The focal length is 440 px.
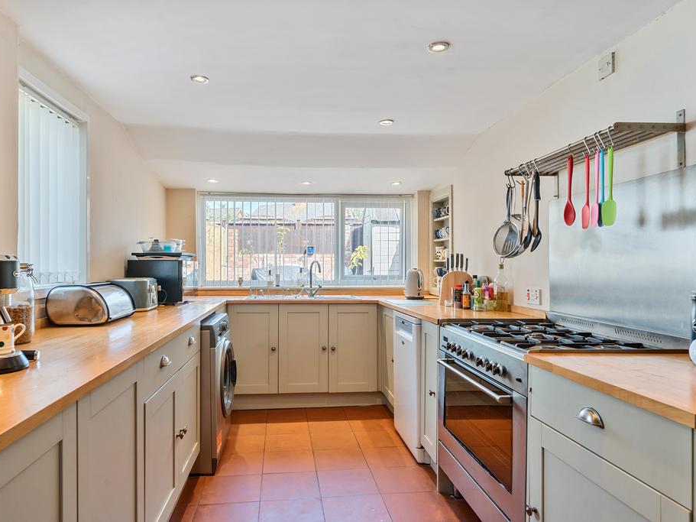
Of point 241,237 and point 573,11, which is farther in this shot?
point 241,237

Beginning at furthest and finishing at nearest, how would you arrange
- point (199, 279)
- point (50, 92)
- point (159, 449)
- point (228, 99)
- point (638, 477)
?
point (199, 279) → point (228, 99) → point (50, 92) → point (159, 449) → point (638, 477)

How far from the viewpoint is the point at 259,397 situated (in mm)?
3691

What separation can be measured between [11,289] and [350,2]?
149 centimetres

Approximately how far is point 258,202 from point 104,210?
1943 mm

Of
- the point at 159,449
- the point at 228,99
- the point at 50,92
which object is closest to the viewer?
the point at 159,449

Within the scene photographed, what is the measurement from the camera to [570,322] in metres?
2.27

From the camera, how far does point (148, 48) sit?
77.6 inches

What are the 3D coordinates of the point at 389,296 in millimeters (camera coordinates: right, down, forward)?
(411, 361, 4460)

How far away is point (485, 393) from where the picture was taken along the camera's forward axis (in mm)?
1815

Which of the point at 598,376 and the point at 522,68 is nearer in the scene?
the point at 598,376

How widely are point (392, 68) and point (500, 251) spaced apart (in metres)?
1.26

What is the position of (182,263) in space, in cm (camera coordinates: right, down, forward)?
(-123, 2, 322)

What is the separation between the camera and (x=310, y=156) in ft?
11.6

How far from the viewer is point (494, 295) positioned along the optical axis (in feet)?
9.34

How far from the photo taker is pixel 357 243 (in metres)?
4.67

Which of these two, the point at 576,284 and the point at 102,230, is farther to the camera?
the point at 102,230

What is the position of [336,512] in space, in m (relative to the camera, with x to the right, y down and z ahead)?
(-0.06, 1.20, 2.11)

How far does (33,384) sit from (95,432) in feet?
0.68

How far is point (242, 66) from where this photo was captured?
2.17 m

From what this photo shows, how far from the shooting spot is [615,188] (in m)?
1.96

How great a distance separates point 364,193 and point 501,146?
1.87 m

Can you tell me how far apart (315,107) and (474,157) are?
1363 mm
